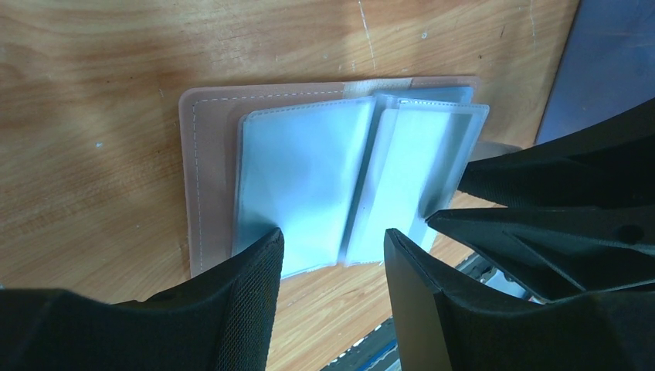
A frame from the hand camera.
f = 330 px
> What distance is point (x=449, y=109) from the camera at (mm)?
153 mm.
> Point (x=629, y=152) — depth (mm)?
152 mm.
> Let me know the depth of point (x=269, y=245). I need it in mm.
120 mm.
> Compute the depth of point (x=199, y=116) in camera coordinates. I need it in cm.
10.4 cm.
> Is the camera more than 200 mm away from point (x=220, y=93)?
No.
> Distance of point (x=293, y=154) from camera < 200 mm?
Yes.
